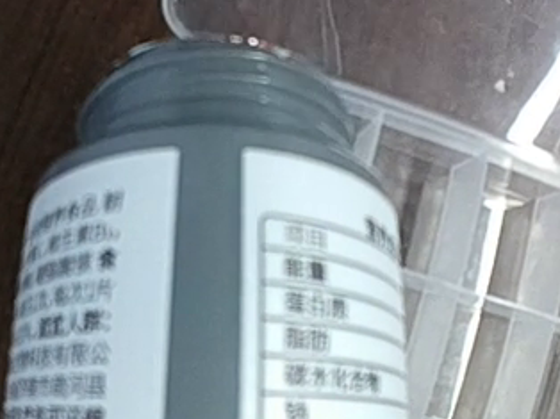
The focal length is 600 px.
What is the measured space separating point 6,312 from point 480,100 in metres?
0.13

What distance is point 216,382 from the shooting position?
0.171 ft

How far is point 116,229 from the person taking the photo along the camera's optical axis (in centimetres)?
5.9

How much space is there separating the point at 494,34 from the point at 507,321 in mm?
75

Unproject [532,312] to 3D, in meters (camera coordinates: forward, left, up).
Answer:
(0.140, -0.063, -0.025)

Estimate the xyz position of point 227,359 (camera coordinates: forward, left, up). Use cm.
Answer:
(5.3, 0.5, -1.4)

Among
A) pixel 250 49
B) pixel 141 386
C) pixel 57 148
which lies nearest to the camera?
pixel 141 386

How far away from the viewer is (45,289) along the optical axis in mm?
60

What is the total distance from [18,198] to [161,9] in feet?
0.19

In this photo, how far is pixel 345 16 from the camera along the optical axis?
5.80 inches

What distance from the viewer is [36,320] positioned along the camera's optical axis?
0.06 meters

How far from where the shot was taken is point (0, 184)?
0.428ft

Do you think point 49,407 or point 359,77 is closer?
point 49,407

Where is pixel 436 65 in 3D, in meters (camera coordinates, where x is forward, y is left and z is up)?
(0.148, -0.041, 0.037)

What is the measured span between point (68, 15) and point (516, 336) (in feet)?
0.45

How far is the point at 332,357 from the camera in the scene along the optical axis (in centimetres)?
5.7

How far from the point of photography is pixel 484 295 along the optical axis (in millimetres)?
139

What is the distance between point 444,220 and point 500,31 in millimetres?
56

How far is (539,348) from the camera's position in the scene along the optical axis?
0.14 m

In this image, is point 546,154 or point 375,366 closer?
point 375,366

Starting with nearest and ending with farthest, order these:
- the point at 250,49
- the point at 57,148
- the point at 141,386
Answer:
the point at 141,386 < the point at 250,49 < the point at 57,148

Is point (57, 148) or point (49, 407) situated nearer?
point (49, 407)

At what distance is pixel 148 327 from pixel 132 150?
1.9 cm
